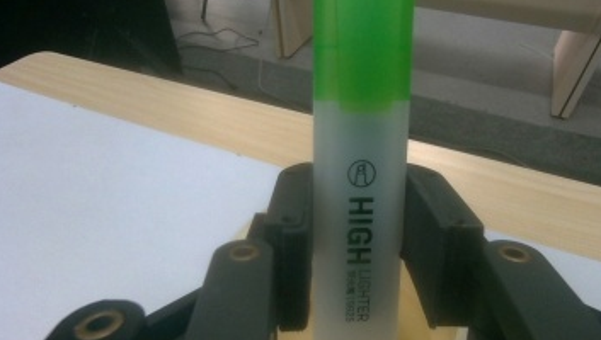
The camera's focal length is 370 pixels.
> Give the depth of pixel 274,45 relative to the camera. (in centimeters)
Close to 170.6 centimeters.
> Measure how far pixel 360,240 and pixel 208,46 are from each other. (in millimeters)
~1935 millimeters
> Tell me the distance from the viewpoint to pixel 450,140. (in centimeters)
About 131.6 centimeters from the camera.
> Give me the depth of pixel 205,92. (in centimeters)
That's 43.4 centimeters.
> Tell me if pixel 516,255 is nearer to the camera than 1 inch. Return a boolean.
False
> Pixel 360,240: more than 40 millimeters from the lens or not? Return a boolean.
True
